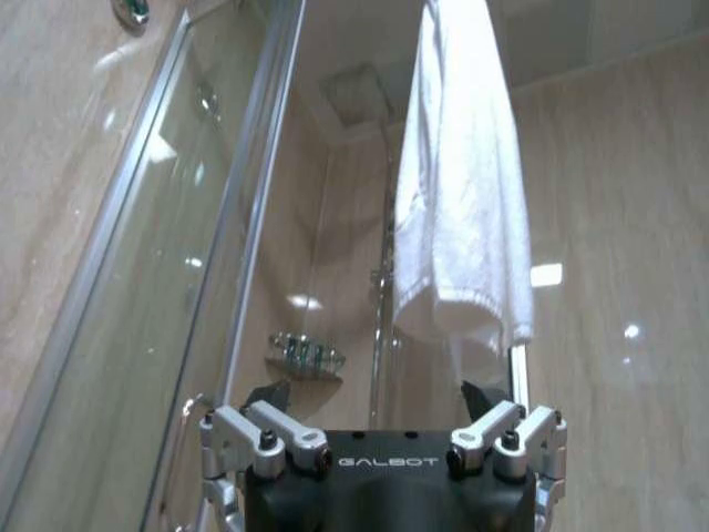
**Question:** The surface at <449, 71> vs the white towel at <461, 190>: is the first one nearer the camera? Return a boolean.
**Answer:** false

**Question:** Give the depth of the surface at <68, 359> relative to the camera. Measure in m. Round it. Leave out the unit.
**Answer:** 0.73

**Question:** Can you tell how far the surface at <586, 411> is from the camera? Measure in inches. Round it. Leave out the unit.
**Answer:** 41

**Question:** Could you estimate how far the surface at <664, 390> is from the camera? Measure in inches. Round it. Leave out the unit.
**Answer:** 38

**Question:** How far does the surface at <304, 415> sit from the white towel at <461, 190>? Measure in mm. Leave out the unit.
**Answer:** 1085

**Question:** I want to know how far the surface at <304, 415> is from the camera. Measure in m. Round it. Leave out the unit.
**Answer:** 1.44

